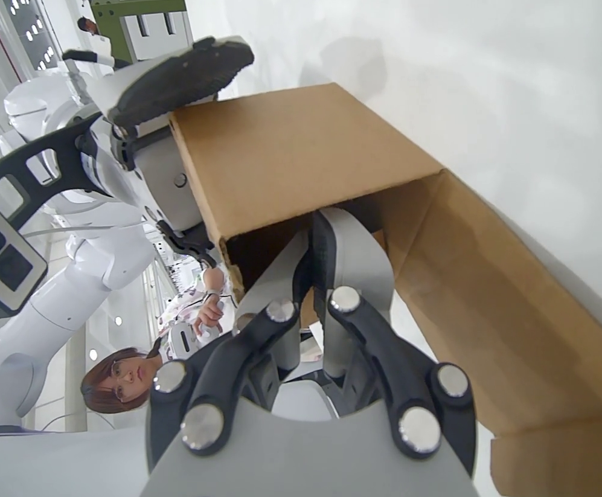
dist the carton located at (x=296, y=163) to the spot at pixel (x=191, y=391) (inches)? approx 2.9 inches
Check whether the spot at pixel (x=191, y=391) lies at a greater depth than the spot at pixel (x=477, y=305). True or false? false
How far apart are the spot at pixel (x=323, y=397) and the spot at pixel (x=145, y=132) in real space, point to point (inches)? Best guess: 21.2 inches.
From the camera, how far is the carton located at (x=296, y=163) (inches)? That's 3.9 inches.
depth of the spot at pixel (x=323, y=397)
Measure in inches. 21.6 inches from the camera.
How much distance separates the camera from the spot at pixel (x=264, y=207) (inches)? 3.5 inches or so.
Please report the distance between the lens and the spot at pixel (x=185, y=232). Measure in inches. Around 7.6 inches.
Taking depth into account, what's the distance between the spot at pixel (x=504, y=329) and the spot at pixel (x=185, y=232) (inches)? Close to 7.1 inches.
